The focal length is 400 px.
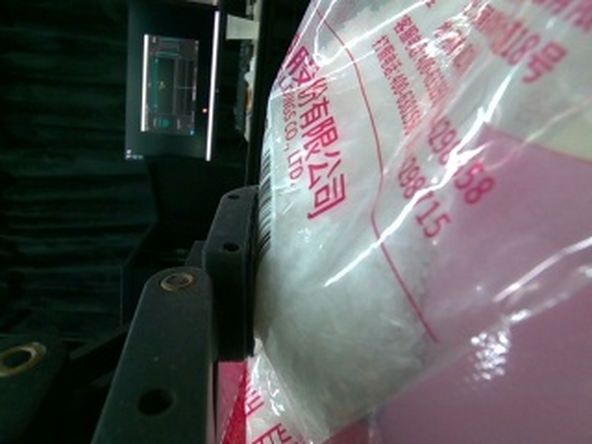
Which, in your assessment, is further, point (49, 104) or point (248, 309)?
point (49, 104)

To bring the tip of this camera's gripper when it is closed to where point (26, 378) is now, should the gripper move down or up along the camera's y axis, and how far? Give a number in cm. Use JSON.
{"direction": "down", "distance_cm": 2.0}

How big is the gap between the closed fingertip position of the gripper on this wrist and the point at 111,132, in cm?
192.7

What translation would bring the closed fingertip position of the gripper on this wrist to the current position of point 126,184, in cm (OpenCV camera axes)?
(-80.0, -17.9, 174.5)

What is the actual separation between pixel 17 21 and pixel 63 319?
1.37 metres

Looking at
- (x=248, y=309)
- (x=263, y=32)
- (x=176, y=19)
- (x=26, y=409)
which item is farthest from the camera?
(x=176, y=19)

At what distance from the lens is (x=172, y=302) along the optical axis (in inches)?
2.89

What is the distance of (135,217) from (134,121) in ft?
1.71

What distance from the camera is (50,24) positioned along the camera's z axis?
166.4 centimetres

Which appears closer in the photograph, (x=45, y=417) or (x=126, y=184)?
(x=45, y=417)

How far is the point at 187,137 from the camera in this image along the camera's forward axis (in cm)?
157.5

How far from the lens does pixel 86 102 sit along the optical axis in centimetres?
175.6

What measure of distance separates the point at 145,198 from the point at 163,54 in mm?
676

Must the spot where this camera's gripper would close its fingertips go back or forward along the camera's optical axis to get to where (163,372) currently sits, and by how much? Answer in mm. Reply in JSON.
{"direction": "back", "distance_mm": 55}

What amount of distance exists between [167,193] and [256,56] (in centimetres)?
76.6

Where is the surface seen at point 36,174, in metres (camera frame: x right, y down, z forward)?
(-1.196, -0.217, 1.807)

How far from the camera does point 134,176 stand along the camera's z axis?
1853mm

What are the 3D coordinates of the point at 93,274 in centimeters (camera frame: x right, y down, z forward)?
(-99.0, 25.7, 193.0)

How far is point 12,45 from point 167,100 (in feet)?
2.55

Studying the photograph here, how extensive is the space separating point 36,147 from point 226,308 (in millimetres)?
2085

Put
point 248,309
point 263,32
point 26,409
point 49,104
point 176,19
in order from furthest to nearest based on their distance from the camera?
point 49,104
point 176,19
point 263,32
point 248,309
point 26,409

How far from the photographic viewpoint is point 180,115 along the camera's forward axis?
61.27 inches

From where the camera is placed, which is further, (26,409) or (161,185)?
(161,185)

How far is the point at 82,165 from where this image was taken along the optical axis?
5.970 feet

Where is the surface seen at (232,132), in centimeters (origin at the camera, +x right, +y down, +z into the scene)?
(-25.0, -34.9, 156.0)

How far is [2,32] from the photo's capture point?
5.426 feet

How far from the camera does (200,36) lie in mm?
1511
